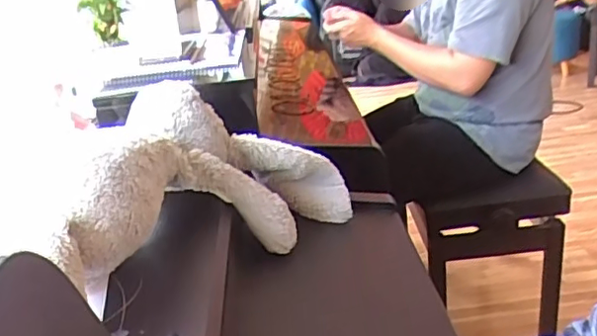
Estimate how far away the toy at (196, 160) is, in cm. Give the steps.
Edge pixels: (56, 238), (344, 180)
True span ≈ 29.0 cm
Span in pixels = sqrt((344 - 56)^2 + (238 - 180)^2) = 294 px
Focal length ≈ 570 px
Depth = focal length * true span / span in pixels = 570 * 29.0 / 294 = 56.2 cm
